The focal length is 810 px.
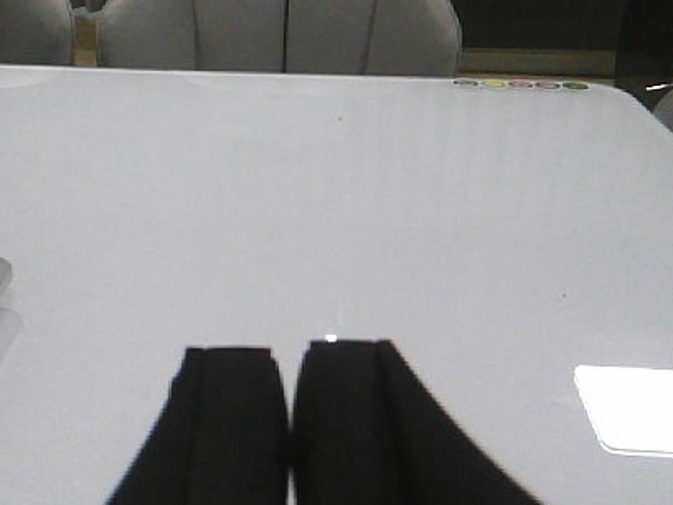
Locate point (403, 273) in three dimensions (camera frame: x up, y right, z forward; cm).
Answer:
(-1.2, 4.1, 51.2)

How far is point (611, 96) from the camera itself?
822 millimetres

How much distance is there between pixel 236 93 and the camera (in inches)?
31.34

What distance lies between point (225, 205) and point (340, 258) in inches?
4.20

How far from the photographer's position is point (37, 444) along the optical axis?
1.192 ft

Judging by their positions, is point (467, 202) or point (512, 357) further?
point (467, 202)

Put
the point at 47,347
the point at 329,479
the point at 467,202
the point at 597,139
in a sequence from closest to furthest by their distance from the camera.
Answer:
the point at 329,479 < the point at 47,347 < the point at 467,202 < the point at 597,139

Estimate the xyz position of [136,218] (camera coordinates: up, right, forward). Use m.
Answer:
(0.023, -0.139, 0.556)

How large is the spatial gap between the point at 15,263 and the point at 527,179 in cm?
38.4

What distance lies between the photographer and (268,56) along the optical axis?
1.134 metres

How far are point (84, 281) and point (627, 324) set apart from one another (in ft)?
1.031

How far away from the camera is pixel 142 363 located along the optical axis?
0.418 meters

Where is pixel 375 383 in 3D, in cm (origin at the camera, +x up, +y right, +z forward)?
(-1.7, 0.5, 10.8)

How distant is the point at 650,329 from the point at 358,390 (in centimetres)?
40.7

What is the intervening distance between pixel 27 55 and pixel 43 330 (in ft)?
2.368

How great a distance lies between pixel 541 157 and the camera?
2.240ft

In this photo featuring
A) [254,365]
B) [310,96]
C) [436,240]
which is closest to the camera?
[254,365]

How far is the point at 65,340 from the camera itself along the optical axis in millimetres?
430

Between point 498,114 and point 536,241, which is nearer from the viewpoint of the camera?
point 536,241

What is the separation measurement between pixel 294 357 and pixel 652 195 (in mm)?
338

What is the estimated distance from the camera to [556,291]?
0.505 metres

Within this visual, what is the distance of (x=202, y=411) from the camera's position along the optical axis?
98 millimetres

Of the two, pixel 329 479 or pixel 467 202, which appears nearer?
pixel 329 479
